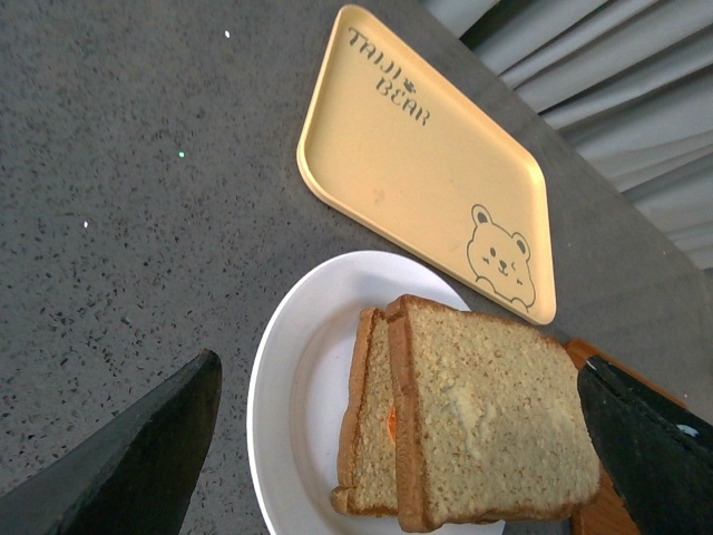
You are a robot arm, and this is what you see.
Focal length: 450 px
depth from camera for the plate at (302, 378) roughly 25.1 centimetres
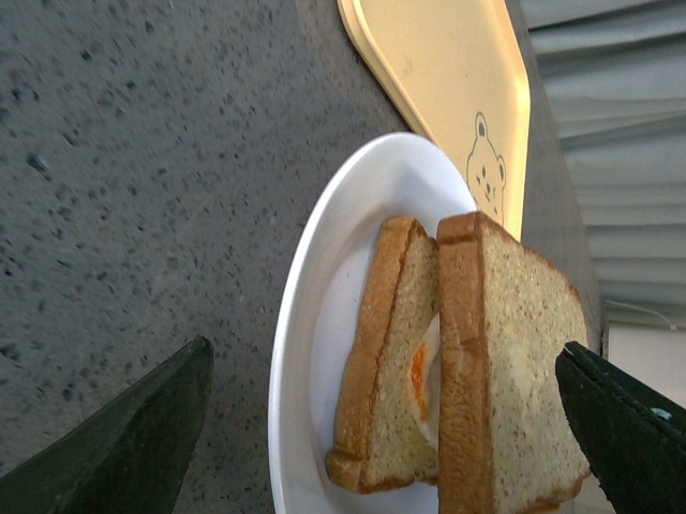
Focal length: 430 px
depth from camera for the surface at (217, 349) roughly 13.9 centimetres
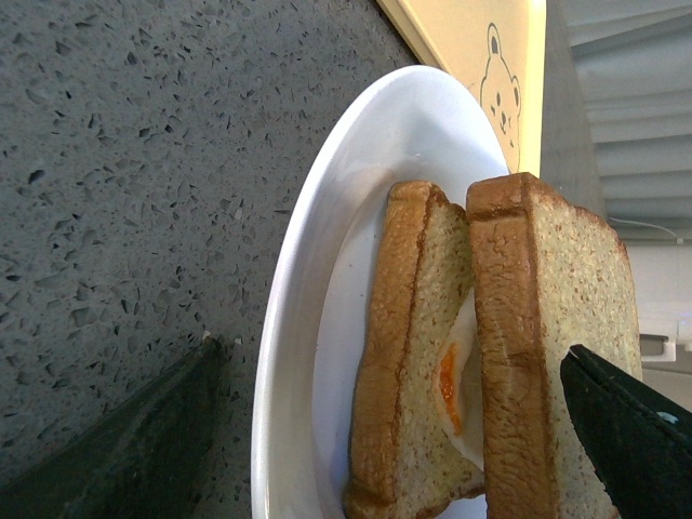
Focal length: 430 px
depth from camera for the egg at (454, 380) roughly 15.3 centimetres
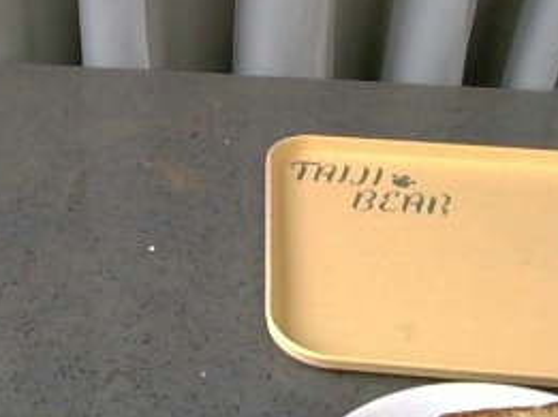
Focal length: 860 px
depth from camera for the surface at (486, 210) roughly 58.5 centimetres
